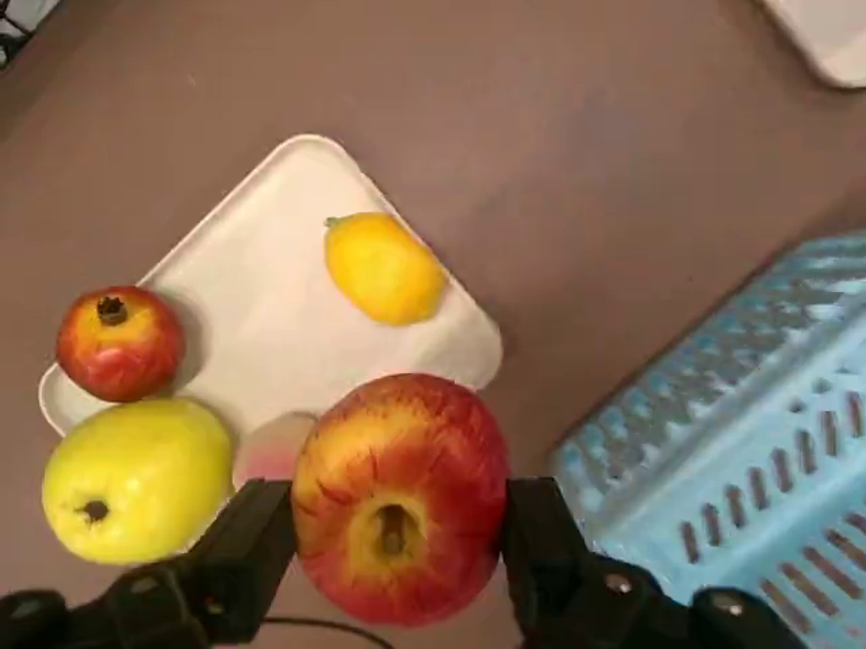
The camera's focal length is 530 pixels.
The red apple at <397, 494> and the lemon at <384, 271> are 215 millimetres apart.
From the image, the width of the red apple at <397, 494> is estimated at 51 millimetres.
